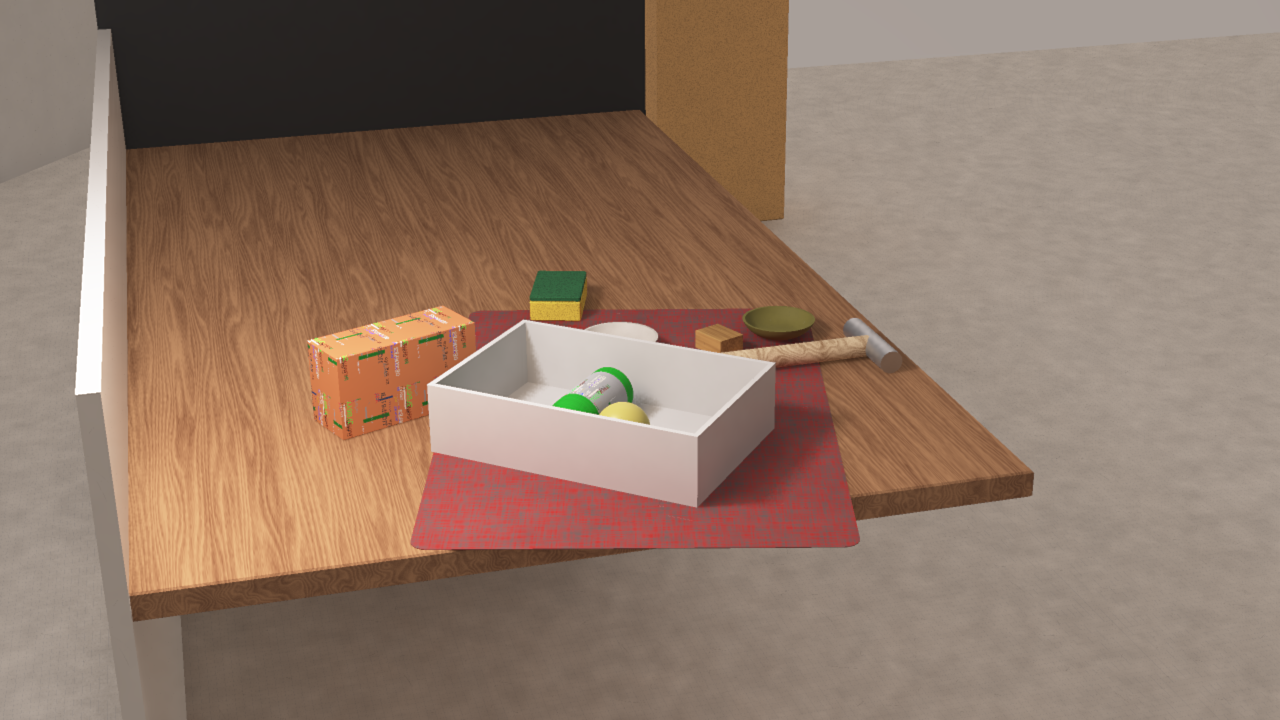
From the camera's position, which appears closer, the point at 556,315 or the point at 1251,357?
the point at 556,315

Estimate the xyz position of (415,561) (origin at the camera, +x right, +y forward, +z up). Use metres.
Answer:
(-0.206, 1.614, -0.185)

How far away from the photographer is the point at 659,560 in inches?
124.78

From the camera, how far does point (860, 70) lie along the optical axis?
21.842 feet

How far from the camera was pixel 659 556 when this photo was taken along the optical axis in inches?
125.32

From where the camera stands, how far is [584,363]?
6.329ft

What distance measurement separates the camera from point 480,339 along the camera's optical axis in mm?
2099

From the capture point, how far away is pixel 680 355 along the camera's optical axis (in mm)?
1871

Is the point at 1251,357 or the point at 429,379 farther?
the point at 1251,357

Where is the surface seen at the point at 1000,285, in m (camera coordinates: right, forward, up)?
(0.917, 4.474, 0.189)

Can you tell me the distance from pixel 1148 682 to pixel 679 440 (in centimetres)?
142.2

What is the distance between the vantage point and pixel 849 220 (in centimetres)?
497.6

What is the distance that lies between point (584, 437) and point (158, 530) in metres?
0.414

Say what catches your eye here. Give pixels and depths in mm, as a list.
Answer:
- block [718,339]: 2035 mm
- box [384,369]: 1845 mm

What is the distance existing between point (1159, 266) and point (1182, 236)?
10.81 inches

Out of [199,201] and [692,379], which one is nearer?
[692,379]

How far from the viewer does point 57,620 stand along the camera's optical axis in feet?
9.829

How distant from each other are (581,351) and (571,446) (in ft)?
0.703
